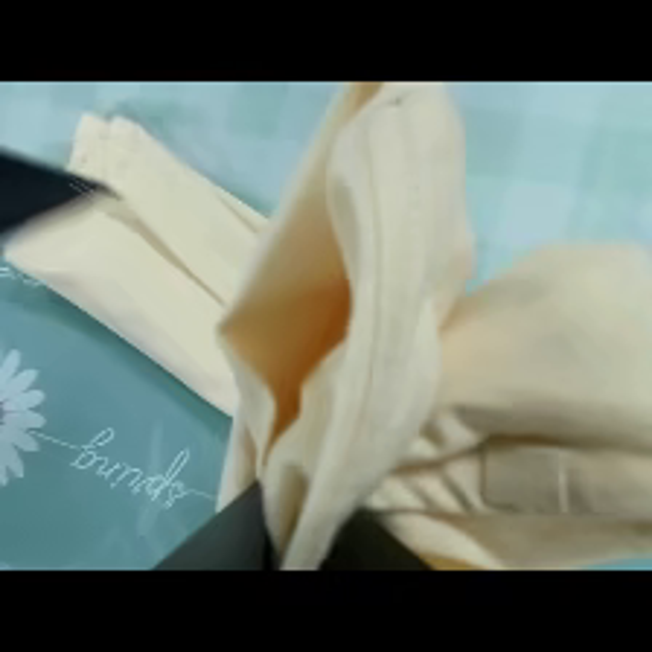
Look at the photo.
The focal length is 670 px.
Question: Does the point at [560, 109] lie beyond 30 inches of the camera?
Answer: no

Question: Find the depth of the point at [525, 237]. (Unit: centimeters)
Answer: 40.3 centimeters

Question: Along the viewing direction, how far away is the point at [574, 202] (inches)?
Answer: 15.5 inches

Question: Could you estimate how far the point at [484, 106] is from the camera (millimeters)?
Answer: 406 millimeters

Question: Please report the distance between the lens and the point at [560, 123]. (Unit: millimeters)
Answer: 394 millimeters

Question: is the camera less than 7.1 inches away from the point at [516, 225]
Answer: no

